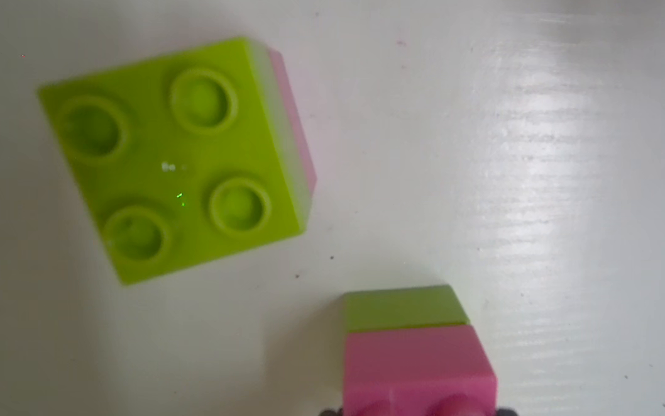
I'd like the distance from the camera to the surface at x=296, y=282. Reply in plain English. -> Close to 11.9 centimetres.
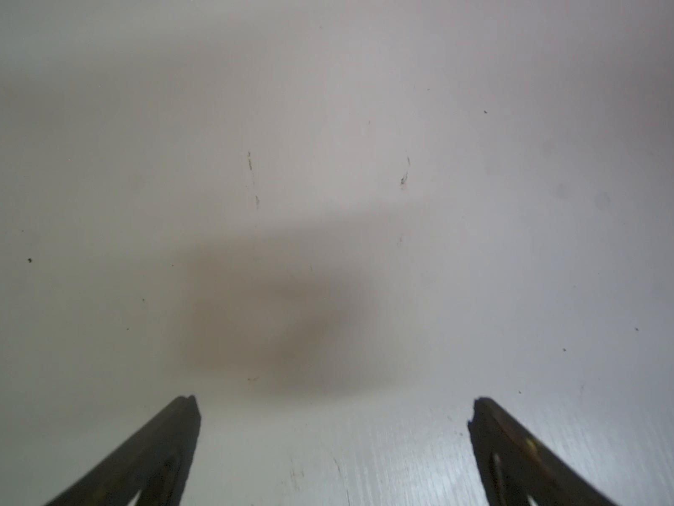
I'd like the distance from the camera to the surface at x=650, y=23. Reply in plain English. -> Close to 19.9 centimetres.
